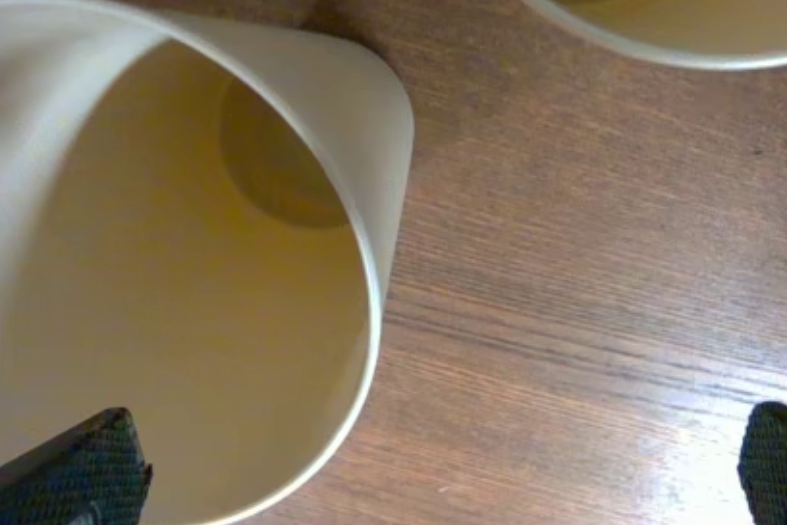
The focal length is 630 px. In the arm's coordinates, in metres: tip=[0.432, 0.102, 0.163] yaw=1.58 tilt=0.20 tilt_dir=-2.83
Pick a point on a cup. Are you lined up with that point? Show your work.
Cup: at (120, 168)
Spot straight below the gripper: (471, 190)
Offset right in the image ≈ -0.094 m
Offset up in the image ≈ 0.025 m
Image right, in the arm's axes = (cos(yaw), sin(yaw)) = (cos(1.58), sin(1.58)) = (-0.009, 1.000)
Image up, in the arm's axes = (-sin(yaw), cos(yaw)) = (-1.000, -0.009)
Move = offset right × image right + offset up × image up = -0.094 × (-0.009, 1.000) + 0.025 × (-1.000, -0.009) = (-0.024, -0.094) m
Goal = tip + move = (0.432, 0.102) + (-0.024, -0.094) = (0.408, 0.008) m
Distance to move = √((-0.024)² + (-0.094)²) = 0.097 m
Lined up (within 0.02 m)? 0.097 ≥ 0.02, so no
